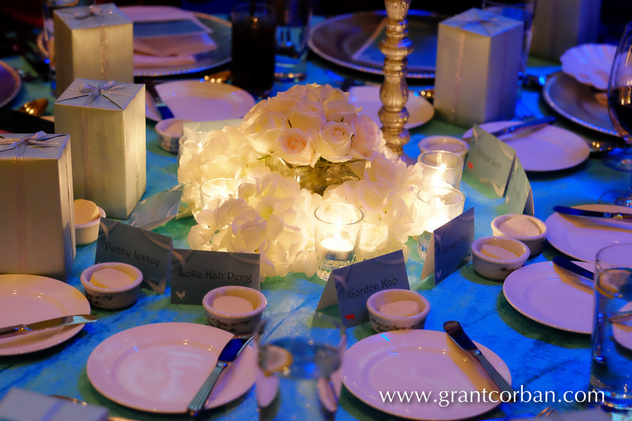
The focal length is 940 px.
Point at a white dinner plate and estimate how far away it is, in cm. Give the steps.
Location: (167, 367)
Edge pixels: (86, 368), (255, 365)
Apparent size = sqrt((255 - 86)**2 + (368 - 365)**2) = 169 px
Physical size ~ 15.4 cm
Distance = focal length * physical size / apparent size = 940 * 15.4 / 169 = 85.7 cm
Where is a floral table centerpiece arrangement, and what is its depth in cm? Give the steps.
Location: (282, 195)
Edge pixels: (180, 180), (421, 177)
Apparent size = sqrt((421 - 180)**2 + (180 - 177)**2) = 241 px
Physical size ~ 26.3 cm
Distance = focal length * physical size / apparent size = 940 * 26.3 / 241 = 102.6 cm
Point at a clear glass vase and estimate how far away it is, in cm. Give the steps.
Location: (318, 173)
Edge pixels: (266, 164), (363, 174)
Apparent size = sqrt((363 - 266)**2 + (174 - 164)**2) = 98 px
Physical size ~ 11.1 cm
Distance = focal length * physical size / apparent size = 940 * 11.1 / 98 = 106.5 cm
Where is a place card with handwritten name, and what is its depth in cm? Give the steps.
Location: (363, 285)
Edge pixels: (316, 309), (404, 260)
Apparent size = sqrt((404 - 316)**2 + (309 - 260)**2) = 101 px
Physical size ~ 10.2 cm
Distance = focal length * physical size / apparent size = 940 * 10.2 / 101 = 94.9 cm
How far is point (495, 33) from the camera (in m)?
1.373
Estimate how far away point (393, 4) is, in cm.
117.8
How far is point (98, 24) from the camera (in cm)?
126.6
